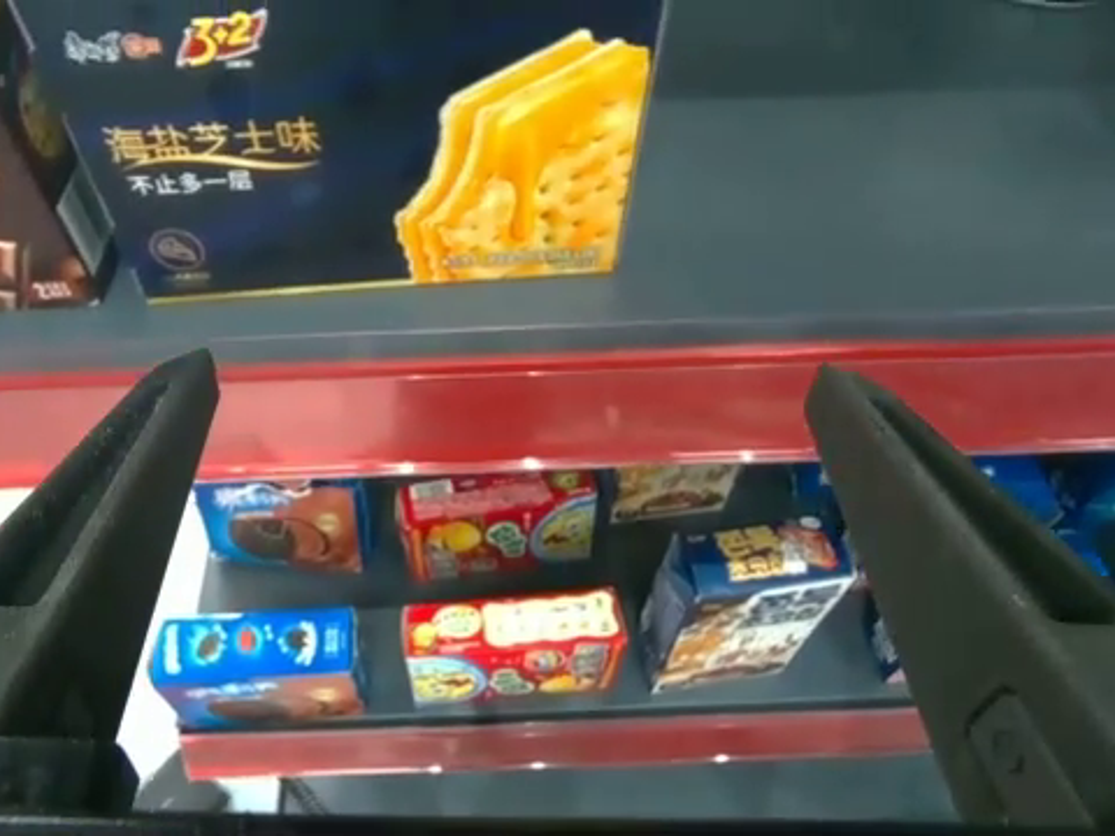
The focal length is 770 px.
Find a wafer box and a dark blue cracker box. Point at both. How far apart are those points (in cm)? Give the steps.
Wafer box: at (386, 147), depth ~ 19.3 cm
Dark blue cracker box: at (252, 669), depth ~ 47.7 cm
Offset in the image plane ~ 24.5 cm
Depth offset = 47.7 - 19.3 = 28.4 cm
Straight-line distance = sqrt(offset in the image plane**2 + depth offset**2) = sqrt(24.5**2 + 28.4**2) = 37.5 cm
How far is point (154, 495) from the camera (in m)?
0.10
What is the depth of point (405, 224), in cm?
21.3
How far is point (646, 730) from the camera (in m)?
0.53
